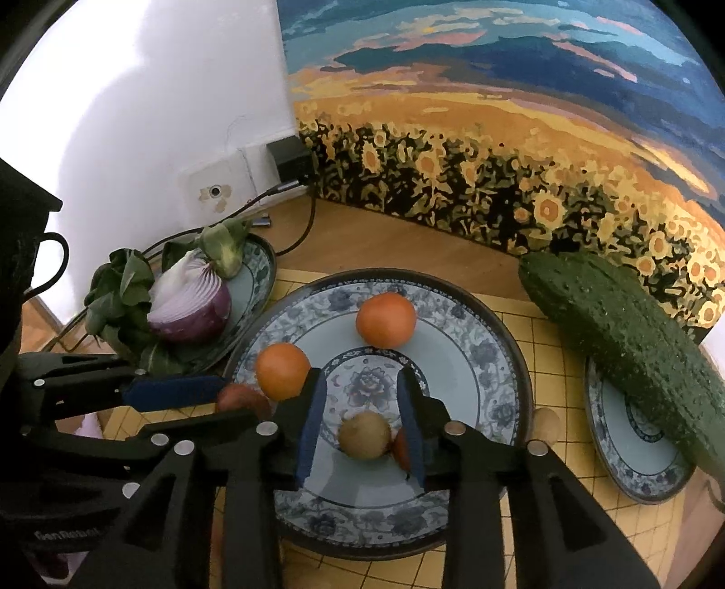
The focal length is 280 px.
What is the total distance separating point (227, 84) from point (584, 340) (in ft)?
1.307

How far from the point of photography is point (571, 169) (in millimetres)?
143

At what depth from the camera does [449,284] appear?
0.180m

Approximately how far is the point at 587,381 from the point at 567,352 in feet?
0.110

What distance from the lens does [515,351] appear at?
0.141 m

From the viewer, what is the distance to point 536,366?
0.152 m

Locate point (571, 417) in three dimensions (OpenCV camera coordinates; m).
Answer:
(0.126, 0.069, 0.124)

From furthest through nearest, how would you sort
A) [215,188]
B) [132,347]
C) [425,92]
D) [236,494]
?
[215,188] → [425,92] → [132,347] → [236,494]

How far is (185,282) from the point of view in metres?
0.168

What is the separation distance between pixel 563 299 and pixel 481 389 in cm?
7.0

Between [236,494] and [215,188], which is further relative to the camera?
[215,188]

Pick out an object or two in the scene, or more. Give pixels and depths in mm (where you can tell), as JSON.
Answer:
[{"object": "cucumber", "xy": [625, 335]}, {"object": "halved red onion", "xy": [190, 308], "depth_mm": 151}]

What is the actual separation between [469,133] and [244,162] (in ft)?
0.844

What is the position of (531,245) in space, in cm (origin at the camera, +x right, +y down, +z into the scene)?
(14.6, -5.1, 20.7)

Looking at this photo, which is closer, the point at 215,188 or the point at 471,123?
the point at 471,123

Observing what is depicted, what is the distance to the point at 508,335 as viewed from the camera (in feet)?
0.485

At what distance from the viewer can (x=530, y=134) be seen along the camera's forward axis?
14.8 centimetres

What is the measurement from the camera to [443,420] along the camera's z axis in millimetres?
81
